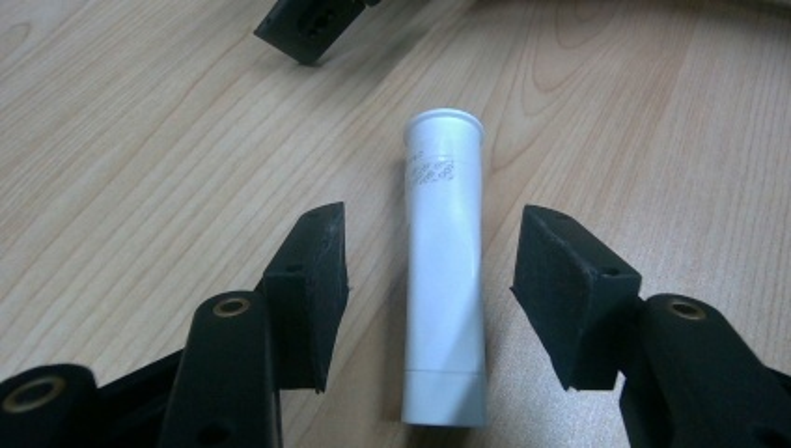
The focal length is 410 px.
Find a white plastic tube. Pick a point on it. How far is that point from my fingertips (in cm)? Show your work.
Where the fingertips would meet: at (432, 247), depth ≈ 11.2 cm
White plastic tube: at (446, 366), depth ≈ 8.5 cm
Ahead = object depth - fingertip depth = 8.5 - 11.2 = -2.7 cm
Right of the fingertips ≈ 0.1 cm
Down from the fingertips ≈ 2.4 cm
Distance = √(ahead² + right² + down²) = √((-2.7)² + 0.1² + 2.4²) = 3.6 cm
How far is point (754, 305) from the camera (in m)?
0.122
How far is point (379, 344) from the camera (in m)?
0.117
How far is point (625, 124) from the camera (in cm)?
15.4
